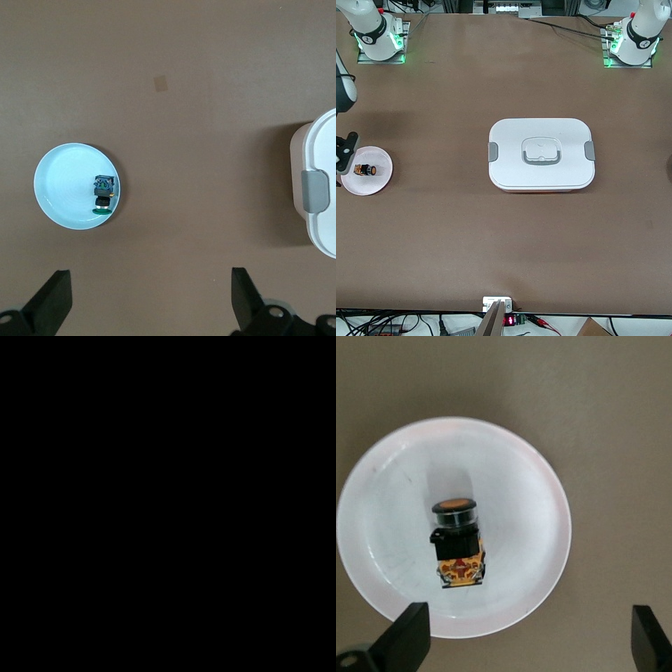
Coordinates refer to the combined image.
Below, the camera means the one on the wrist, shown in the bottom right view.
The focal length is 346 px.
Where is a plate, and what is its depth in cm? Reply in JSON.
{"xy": [523, 513], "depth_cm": 29.5}
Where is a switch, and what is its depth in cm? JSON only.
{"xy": [456, 540], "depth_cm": 26.7}
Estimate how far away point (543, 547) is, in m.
0.30
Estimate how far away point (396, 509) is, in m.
0.28
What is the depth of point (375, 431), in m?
0.27
